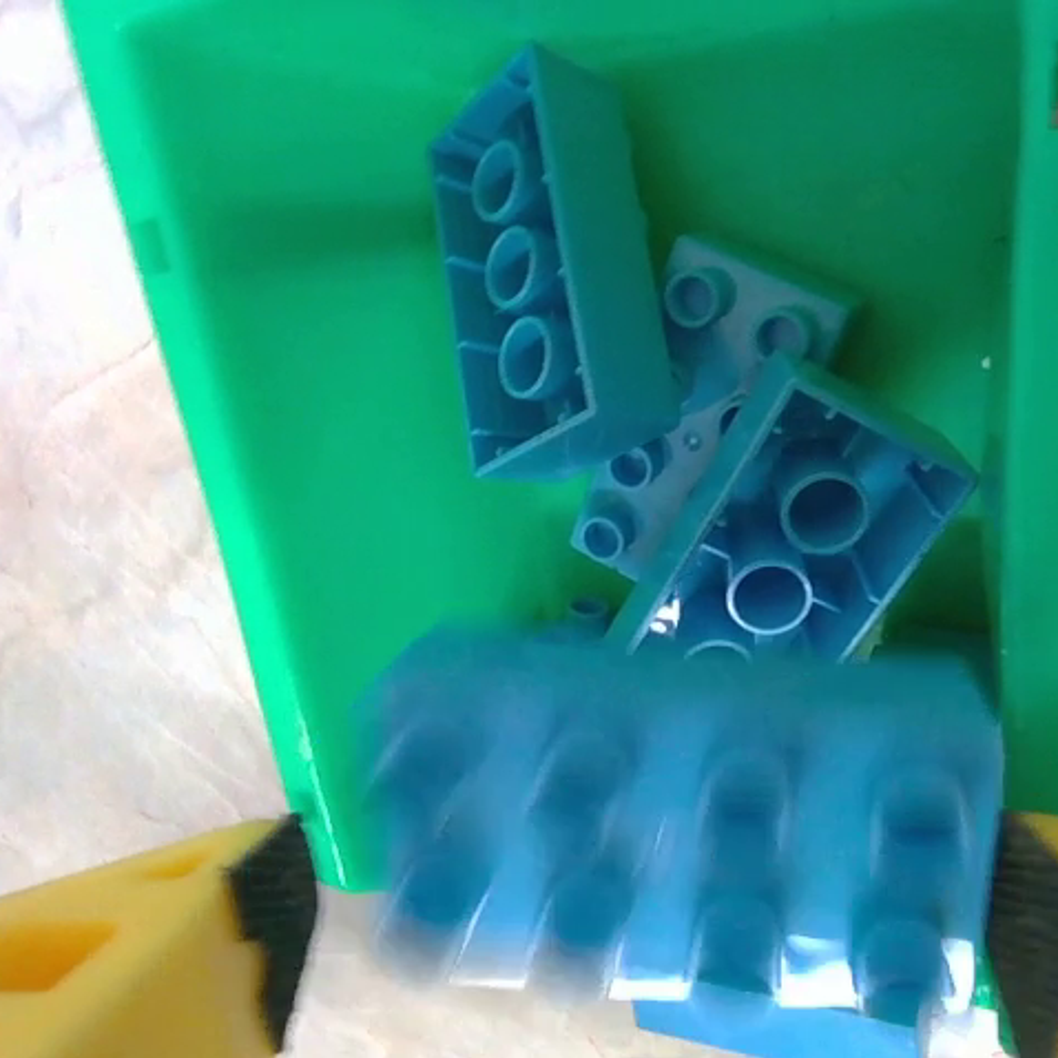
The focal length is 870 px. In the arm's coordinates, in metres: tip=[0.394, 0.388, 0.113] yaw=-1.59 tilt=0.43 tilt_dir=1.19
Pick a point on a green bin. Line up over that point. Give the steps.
Green bin: pixel (862, 133)
Going straight down, the gripper lands at: (643, 862)
Error right in the image ~ 0.002 m
Error up in the image ~ 0.081 m
Image right, in the arm's axes = (cos(yaw), sin(yaw)) = (cos(-1.59), sin(-1.59)) = (-0.019, -1.000)
Image up, in the arm's axes = (-sin(yaw), cos(yaw)) = (1.000, -0.019)
Move = error right * image right + error up * image up = 0.002 * (-0.019, -1.000) + 0.081 * (1.000, -0.019) = (0.081, -0.004) m
Goal = tip + move = (0.394, 0.388) + (0.081, -0.004) = (0.475, 0.384) m
Distance to move = sqrt(0.081**2 + (-0.004)**2) = 0.081 m
Already lined up (within 0.02 m)? 0.081 >= 0.02, so no
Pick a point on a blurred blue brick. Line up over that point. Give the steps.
Blurred blue brick: pixel (685, 842)
Going straight down, the gripper lands at: (643, 862)
Error right in the image ~ 0.005 m
Error up in the image ~ 0.006 m
Image right, in the arm's axes = (cos(yaw), sin(yaw)) = (cos(-1.59), sin(-1.59)) = (-0.019, -1.000)
Image up, in the arm's axes = (-sin(yaw), cos(yaw)) = (1.000, -0.019)
Move = error right * image right + error up * image up = 0.005 * (-0.019, -1.000) + 0.006 * (1.000, -0.019) = (0.006, -0.005) m
Goal = tip + move = (0.394, 0.388) + (0.006, -0.005) = (0.400, 0.383) m
Distance to move = sqrt(0.006**2 + (-0.005)**2) = 0.008 m
Already lined up (within 0.02 m)? 0.008 < 0.02, so yes
